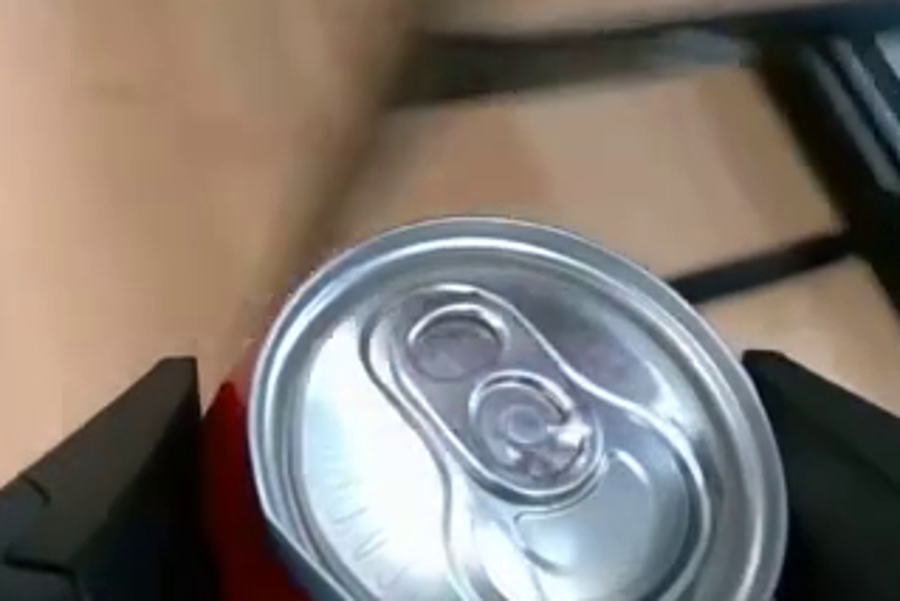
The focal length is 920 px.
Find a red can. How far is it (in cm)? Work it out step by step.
Position in the image: (497, 492)
Endpoints: (207, 493), (785, 493)
Apparent size = 785 - 207 = 578 px
Actual size: about 5.4 cm
Depth = focal length * actual size / apparent size = 920 * 5.4 / 578 = 8.6 cm
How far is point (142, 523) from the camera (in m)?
0.084
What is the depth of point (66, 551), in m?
0.069
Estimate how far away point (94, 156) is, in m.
0.230
